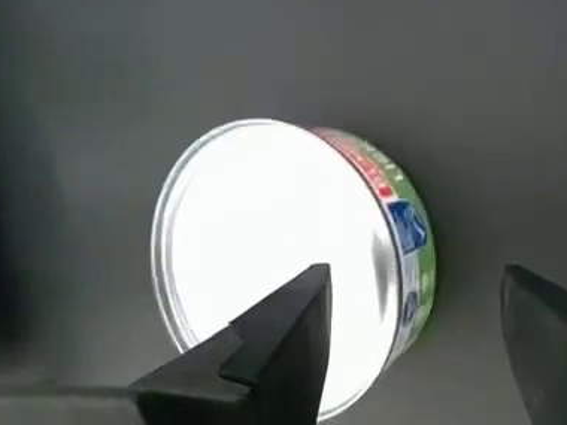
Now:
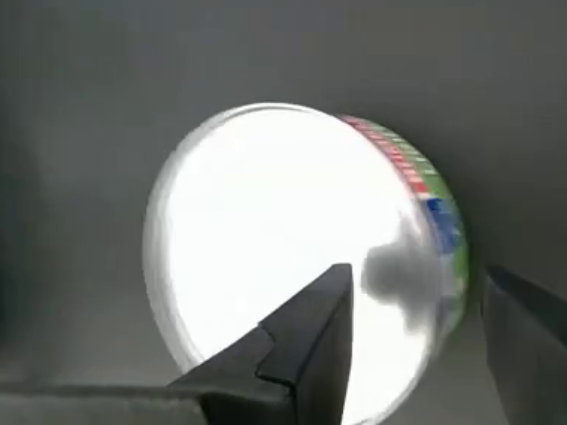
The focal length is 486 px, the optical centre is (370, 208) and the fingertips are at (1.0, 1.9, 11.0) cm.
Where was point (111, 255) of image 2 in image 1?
[122, 261]
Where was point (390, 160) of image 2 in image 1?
[358, 170]
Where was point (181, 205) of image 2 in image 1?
[186, 214]
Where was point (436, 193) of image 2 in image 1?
[401, 196]
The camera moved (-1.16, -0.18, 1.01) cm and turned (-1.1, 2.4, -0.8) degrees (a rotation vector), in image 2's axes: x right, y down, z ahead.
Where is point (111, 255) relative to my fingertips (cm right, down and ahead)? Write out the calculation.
Match in image 1: (122, 261)
Lens distortion: small
With the camera's turn undone = (122, 261) rotated by (1.1, -2.4, 0.8) degrees = (96, 249)
Parallax in x = 96 - 111 = -15 px
Pixels from centre = 96 - 370 = -274 px
Depth = (focal length * move right - pixels from centre * move ahead) / parallax = (486 * (-1.16) - (-274) * 1.01) / (-15) = (-563.76 - (-276.74)) / (-15) = -287.02 / (-15) = 19.1 cm
Right of the camera = (x - centre x) * depth / focal length = (111 - 370) * 19.1 / 486 = -10.2 cm
Down from the camera = (y - centre y) * depth / focal length = (255 - 208) * 19.1 / 486 = 1.8 cm
Offset = (right, down, depth) - fingertips = (-10.2, 1.8, 19.1) - (1.0, 1.9, 11.0) = (-11.2, -0.1, 8.1) cm
Would closing now pinch that exact spot? no
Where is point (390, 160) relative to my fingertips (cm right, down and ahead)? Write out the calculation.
Match in image 1: (358, 170)
Lens distortion: small
With the camera's turn undone = (358, 170) rotated by (1.1, -2.4, 0.8) degrees = (338, 160)
Parallax in x = 338 - 390 = -52 px
Pixels from centre = 338 - 370 = -32 px
Depth = (focal length * move right - pixels from centre * move ahead) / parallax = (486 * (-1.16) - (-32) * 1.01) / (-52) = (-563.76 - (-32.32)) / (-52) = -531.44 / (-52) = 10.2 cm
Right of the camera = (x - centre x) * depth / focal length = (390 - 370) * 10.2 / 486 = 0.4 cm
Down from the camera = (y - centre y) * depth / focal length = (160 - 208) * 10.2 / 486 = -1.0 cm
Offset = (right, down, depth) - fingertips = (0.4, -1.0, 10.2) - (1.0, 1.9, 11.0) = (-0.6, -2.9, -0.8) cm
Would closing now pinch that exact spot? no
